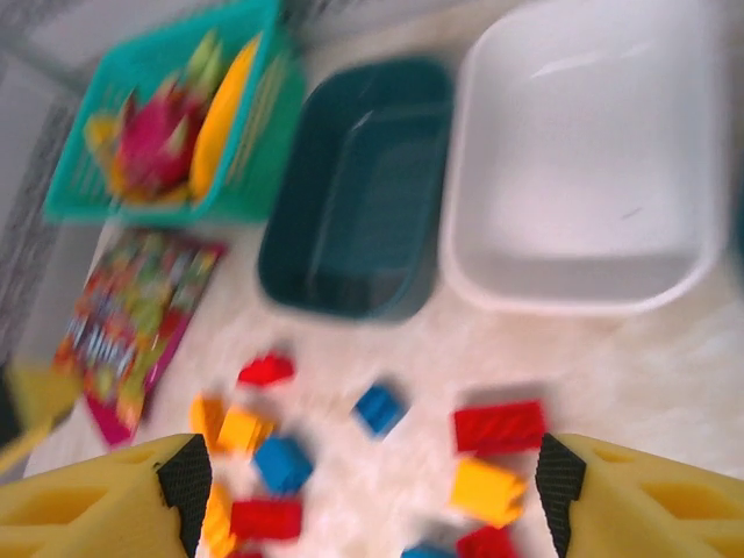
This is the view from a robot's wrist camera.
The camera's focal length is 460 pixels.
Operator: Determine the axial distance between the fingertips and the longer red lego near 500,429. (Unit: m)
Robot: 0.17
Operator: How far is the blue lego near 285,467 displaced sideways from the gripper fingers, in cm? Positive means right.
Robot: -7
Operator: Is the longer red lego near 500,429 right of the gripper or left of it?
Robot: right
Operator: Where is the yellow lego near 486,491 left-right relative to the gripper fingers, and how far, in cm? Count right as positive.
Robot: 8
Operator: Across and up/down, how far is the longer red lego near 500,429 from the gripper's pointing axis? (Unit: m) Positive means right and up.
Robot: 0.09, -0.16
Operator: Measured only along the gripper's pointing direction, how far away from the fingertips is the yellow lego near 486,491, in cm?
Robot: 14
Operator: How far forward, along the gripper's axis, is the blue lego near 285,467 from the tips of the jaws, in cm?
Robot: 21
